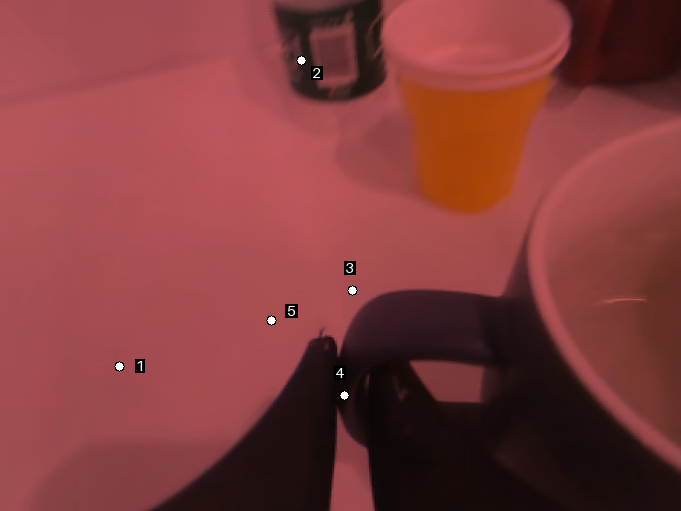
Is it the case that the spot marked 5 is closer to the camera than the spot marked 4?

no

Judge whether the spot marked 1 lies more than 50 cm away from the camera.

no

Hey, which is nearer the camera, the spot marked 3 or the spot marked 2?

the spot marked 3

